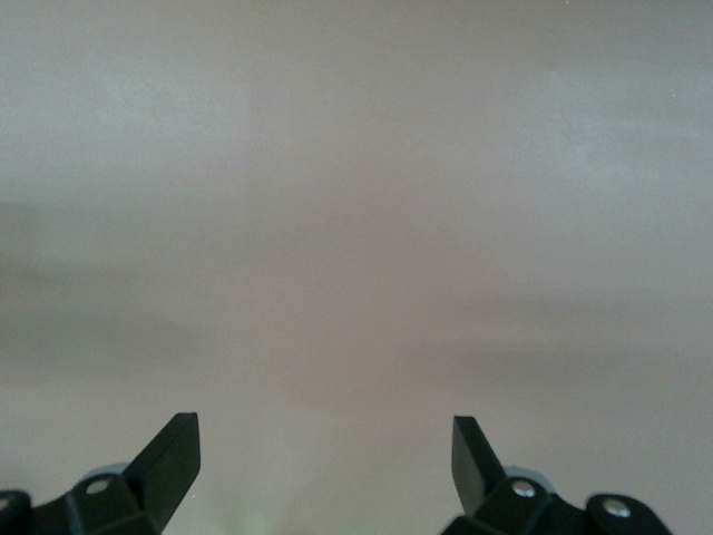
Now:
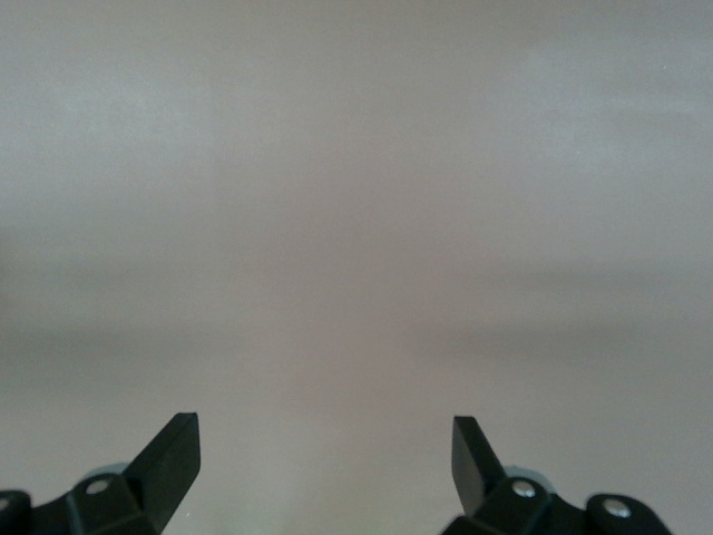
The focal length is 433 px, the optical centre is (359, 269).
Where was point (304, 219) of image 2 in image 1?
[330, 214]
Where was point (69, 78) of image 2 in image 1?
[118, 67]
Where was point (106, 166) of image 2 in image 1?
[145, 152]
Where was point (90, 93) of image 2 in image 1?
[136, 82]
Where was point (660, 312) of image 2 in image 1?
[658, 324]
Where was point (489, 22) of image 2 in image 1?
[515, 43]
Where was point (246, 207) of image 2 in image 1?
[275, 200]
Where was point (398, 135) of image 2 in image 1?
[423, 141]
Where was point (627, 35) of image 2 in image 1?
[641, 63]
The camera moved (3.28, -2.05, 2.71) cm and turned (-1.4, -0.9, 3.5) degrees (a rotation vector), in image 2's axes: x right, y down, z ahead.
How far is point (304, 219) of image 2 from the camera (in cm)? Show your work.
In image 1: (330, 214)
Lens distortion: small
With the camera's turn undone = (330, 214) rotated by (1.4, 0.9, -3.5) degrees = (333, 205)
Parallax in x = 333 - 304 = 29 px
Pixels from centre = 333 - 359 = -26 px
Depth = (focal length * move right - pixels from centre * move ahead) / parallax = (433 * 3.28 - (-26) * 2.71) / 29 = (1420.24 - (-70.46)) / 29 = 1490.7 / 29 = 51.4 cm
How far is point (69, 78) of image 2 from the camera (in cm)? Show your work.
In image 1: (118, 67)
Lens distortion: small
With the camera's turn undone = (118, 67) rotated by (1.4, 0.9, -3.5) degrees = (112, 71)
Parallax in x = 112 - 69 = 43 px
Pixels from centre = 112 - 359 = -247 px
Depth = (focal length * move right - pixels from centre * move ahead) / parallax = (433 * 3.28 - (-247) * 2.71) / 43 = (1420.24 - (-669.37)) / 43 = 2089.61 / 43 = 48.6 cm
